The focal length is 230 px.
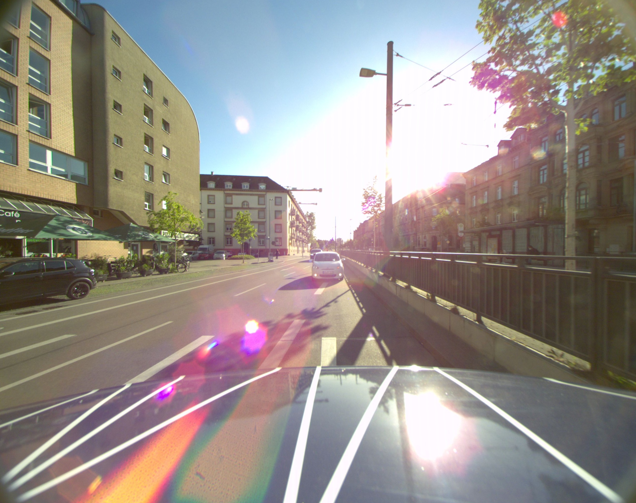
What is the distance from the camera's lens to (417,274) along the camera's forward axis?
5445mm

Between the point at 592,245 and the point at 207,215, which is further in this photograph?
the point at 207,215

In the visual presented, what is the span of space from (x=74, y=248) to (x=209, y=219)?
3630 cm

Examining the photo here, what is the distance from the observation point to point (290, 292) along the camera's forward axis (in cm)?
927

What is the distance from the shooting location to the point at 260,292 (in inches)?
377

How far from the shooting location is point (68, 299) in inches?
329

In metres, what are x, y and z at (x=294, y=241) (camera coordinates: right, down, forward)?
(-6.72, -3.00, 65.59)

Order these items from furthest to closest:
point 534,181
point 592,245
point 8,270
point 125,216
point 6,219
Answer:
point 534,181 → point 592,245 → point 125,216 → point 6,219 → point 8,270

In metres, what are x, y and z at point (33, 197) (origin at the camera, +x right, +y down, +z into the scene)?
(-16.89, -3.19, 13.65)

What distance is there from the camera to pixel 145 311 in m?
6.94

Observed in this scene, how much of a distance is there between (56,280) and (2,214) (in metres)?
8.90

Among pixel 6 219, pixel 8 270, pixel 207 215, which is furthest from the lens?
pixel 207 215

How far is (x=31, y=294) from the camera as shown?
24.0 ft

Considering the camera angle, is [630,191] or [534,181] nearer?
[630,191]

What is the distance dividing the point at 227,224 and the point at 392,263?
166 ft

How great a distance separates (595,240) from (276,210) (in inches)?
1943

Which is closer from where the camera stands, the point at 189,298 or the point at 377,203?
the point at 189,298

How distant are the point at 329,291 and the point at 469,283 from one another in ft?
20.8

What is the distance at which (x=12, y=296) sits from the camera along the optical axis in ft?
22.6

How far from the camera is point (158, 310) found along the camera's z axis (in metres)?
7.12

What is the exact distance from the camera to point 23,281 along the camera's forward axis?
7179mm

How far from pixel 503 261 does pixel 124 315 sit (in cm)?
2174

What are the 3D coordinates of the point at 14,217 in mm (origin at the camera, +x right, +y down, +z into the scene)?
(-16364, -1807, 12383)
